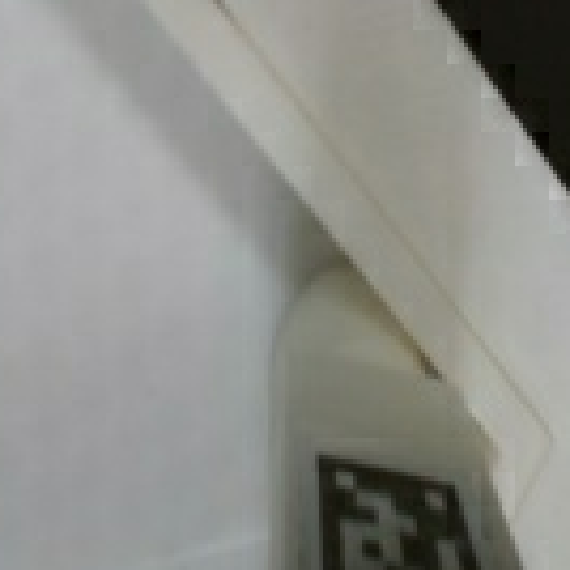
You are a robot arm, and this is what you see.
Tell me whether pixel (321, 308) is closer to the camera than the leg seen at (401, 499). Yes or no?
no
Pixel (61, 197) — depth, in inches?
approx. 5.5 inches
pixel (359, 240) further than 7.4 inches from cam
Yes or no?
no
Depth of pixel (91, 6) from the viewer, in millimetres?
approx. 132 millimetres
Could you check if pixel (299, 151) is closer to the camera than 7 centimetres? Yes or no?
no
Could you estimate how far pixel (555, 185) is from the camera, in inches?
approx. 4.4 inches
